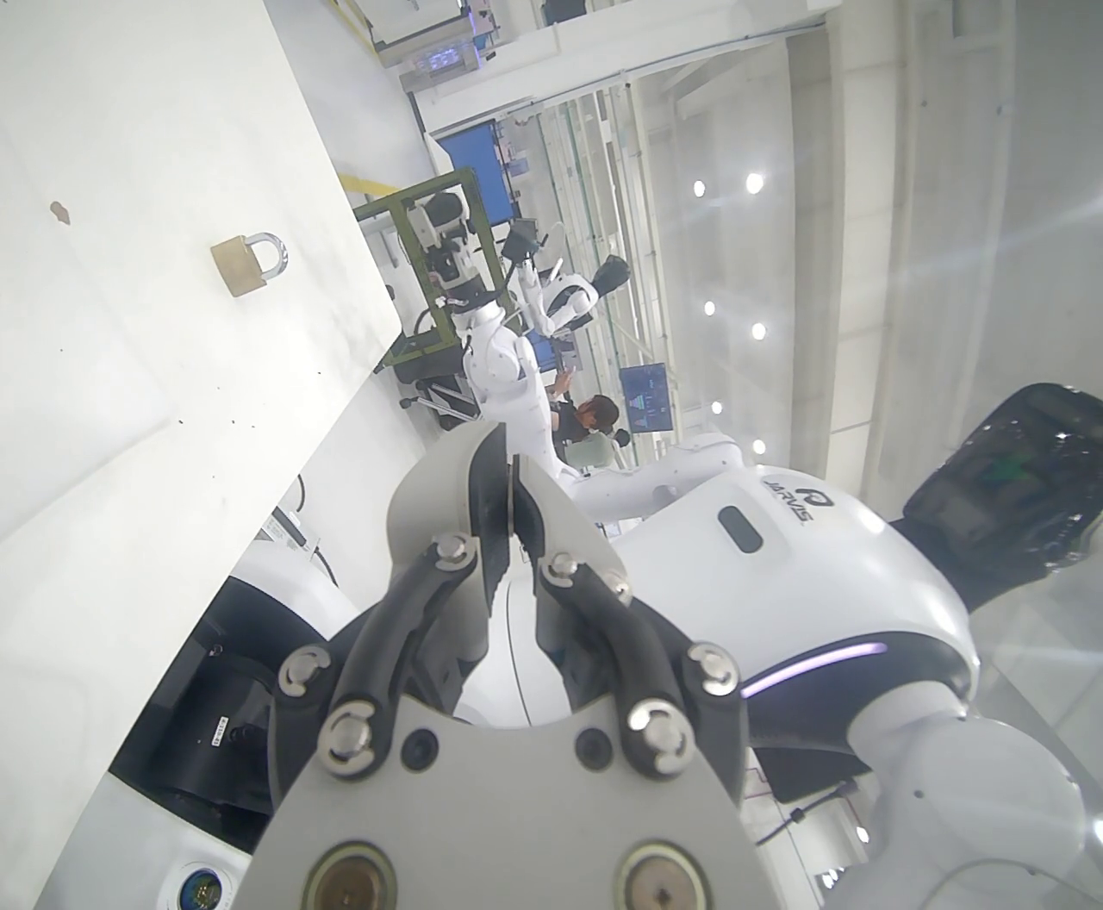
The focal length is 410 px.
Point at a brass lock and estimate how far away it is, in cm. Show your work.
Pixel: (235, 257)
Edges: (242, 235), (263, 286)
Size in pixels = √((263 - 242)² + (286 - 235)²) = 55 px
Actual size ≈ 4.6 cm
Distance from the camera = focal length × actual size / size in pixels = 410 × 4.6 / 55 = 34.3 cm
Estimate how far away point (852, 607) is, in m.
0.323
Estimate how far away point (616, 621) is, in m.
0.078
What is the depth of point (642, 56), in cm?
337.6
